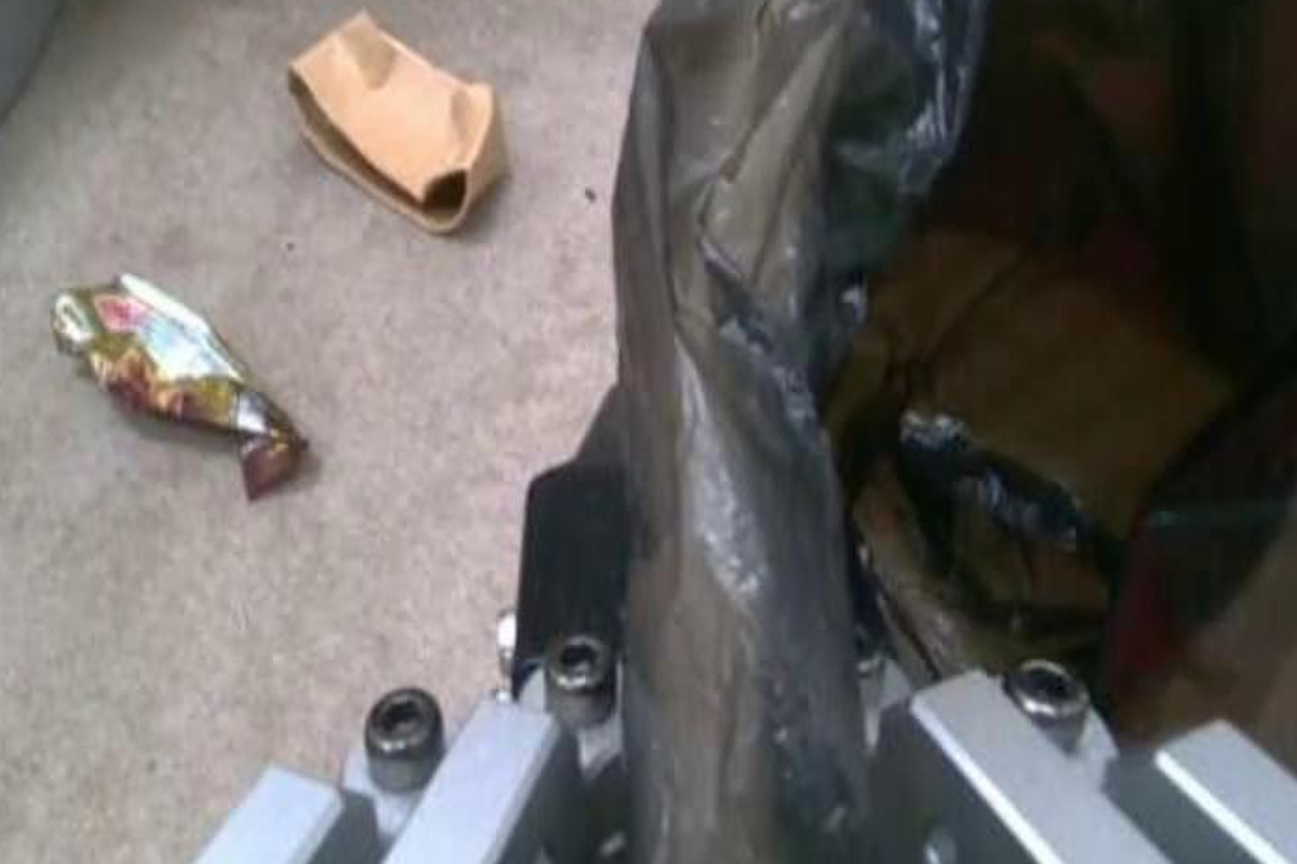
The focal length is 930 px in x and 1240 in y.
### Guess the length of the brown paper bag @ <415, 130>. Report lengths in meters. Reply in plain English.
The longest side of the brown paper bag @ <415, 130> is approximately 0.183 m.

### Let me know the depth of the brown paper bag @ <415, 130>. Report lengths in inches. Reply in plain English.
Looking through the camera, the brown paper bag @ <415, 130> is about 27.4 in away.

